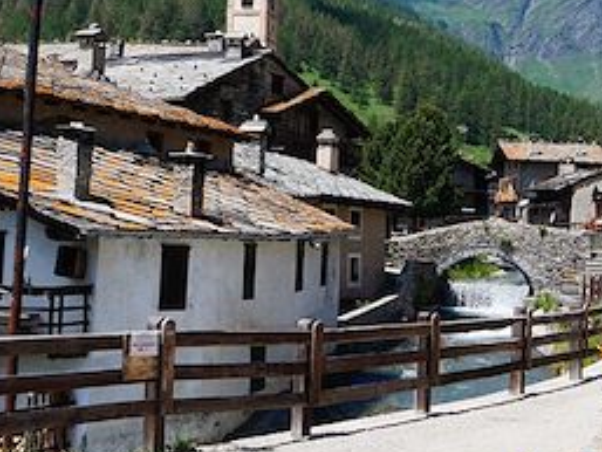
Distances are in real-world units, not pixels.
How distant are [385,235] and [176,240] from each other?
926 inches

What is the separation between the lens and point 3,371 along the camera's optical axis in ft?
60.3

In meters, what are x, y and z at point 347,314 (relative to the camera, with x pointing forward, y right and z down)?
(37.13, 1.54, 2.87)

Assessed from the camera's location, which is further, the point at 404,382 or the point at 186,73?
the point at 186,73

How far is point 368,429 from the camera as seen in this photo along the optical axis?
12.5 m

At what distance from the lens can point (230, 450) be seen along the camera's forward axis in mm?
10750

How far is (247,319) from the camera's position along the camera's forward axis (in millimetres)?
23932

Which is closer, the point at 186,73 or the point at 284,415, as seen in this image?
the point at 284,415

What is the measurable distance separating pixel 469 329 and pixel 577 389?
2674 mm

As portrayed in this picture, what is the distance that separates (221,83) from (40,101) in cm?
2488

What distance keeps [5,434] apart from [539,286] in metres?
41.6

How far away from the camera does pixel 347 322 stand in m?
36.4

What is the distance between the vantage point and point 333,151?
4968 cm

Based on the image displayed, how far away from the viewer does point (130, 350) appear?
10.4 metres

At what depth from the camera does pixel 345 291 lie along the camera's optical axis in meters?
40.1

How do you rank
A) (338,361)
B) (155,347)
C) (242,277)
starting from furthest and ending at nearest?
(242,277) → (338,361) → (155,347)

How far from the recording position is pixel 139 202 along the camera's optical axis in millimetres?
21635

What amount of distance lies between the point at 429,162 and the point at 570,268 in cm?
2179

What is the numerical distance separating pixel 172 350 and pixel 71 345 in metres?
0.97

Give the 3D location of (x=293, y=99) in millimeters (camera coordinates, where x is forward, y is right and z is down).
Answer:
(57019, -330, -6346)

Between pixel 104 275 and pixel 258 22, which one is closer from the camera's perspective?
pixel 104 275

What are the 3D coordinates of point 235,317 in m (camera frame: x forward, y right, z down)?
(23.39, -1.31, 1.83)

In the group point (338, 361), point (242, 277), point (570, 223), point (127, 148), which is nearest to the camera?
point (338, 361)
